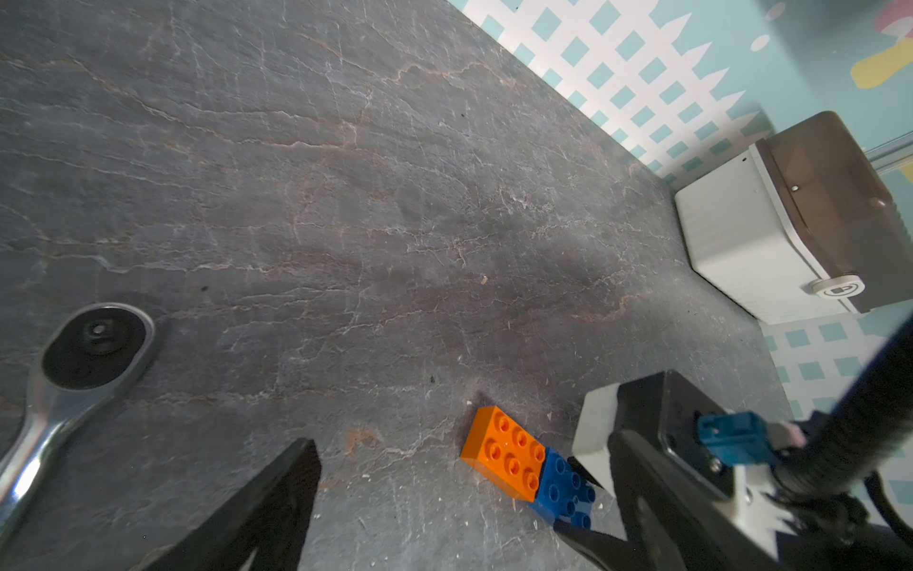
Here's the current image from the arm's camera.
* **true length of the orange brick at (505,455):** 5.0 centimetres.
